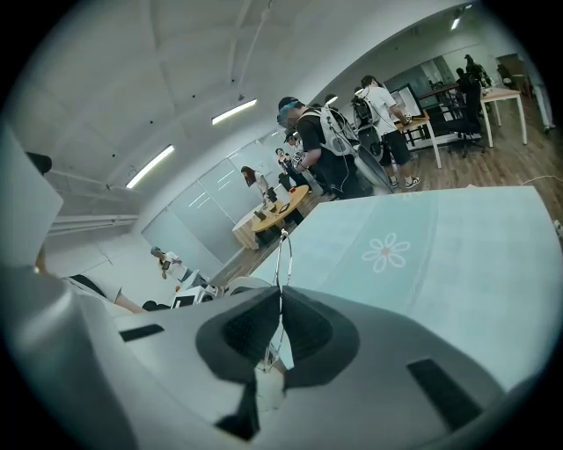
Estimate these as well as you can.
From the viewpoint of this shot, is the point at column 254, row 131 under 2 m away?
No

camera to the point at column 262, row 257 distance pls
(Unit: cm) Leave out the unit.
269.1

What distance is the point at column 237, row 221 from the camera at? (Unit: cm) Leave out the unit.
365.0

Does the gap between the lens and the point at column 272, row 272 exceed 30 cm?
Yes

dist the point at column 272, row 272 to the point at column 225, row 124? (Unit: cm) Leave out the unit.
446.2

